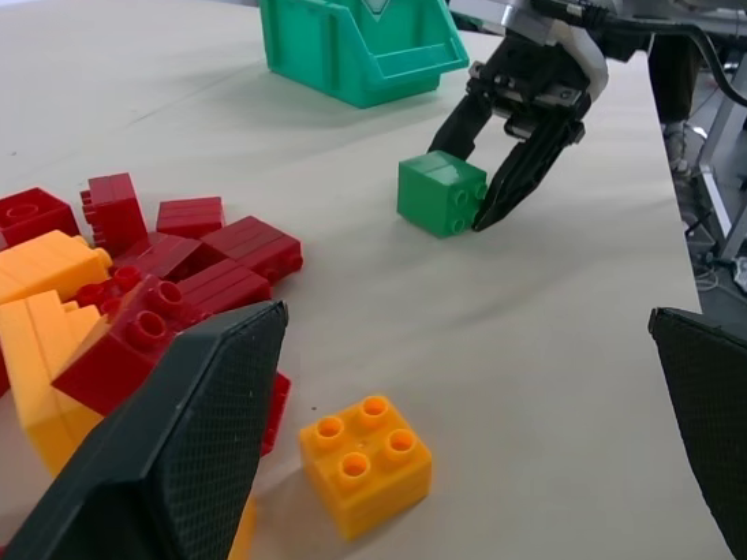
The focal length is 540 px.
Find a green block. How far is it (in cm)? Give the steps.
Position in the image: (441, 191)
Opposite edges: (398, 174), (477, 211)
Size in the image = sqrt((477 - 398)^2 + (211 - 174)^2) = 87 px
Real size ≈ 4.8 cm
Depth = focal length * real size / size in the image = 540 * 4.8 / 87 = 29.8 cm
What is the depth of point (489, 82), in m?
0.307
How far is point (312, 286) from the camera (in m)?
0.249
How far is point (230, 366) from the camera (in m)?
0.074
